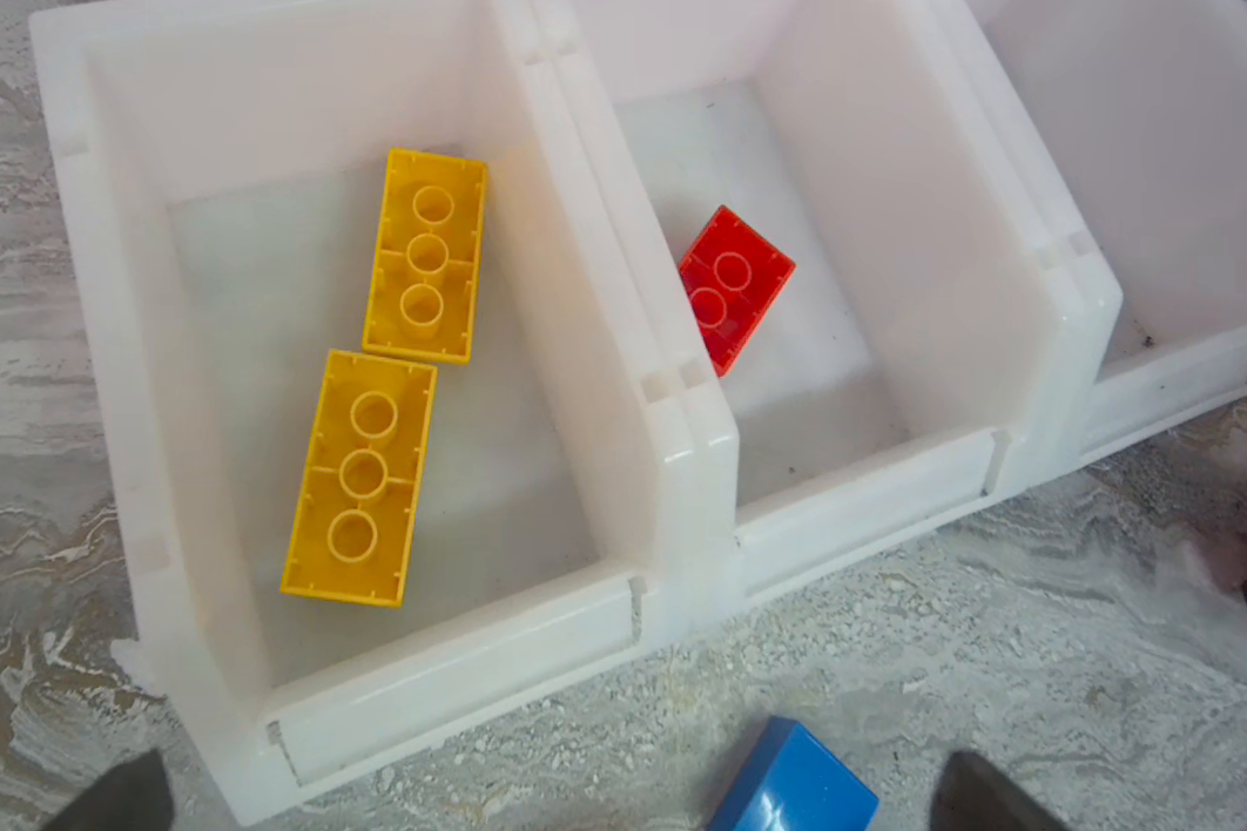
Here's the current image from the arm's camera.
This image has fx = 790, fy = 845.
Suppose the frame gets spun around a half turn. Would the yellow lego @ (351, 518) then be to the left or right of the blue brick @ (797, 811)?
[1] right
[2] left
1
The blue brick @ (797, 811) is not as close as the yellow brick @ (437, 190) to which side edge of the photo, right or left?
[1] left
[2] right
1
